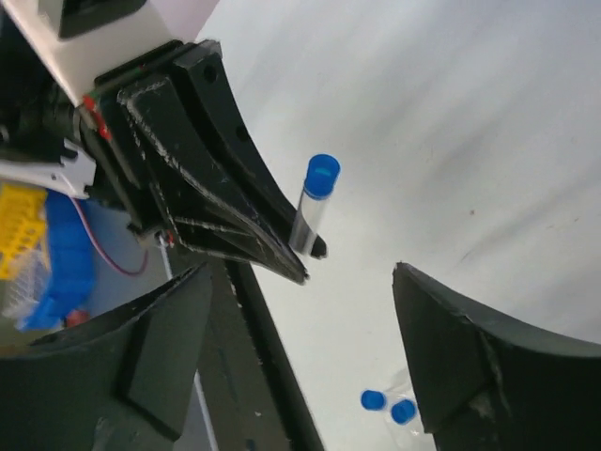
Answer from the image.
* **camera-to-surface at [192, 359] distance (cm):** 12.2
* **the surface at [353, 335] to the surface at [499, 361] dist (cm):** 30.6
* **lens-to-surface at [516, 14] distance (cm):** 30.8
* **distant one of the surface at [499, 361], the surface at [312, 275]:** surface at [312, 275]
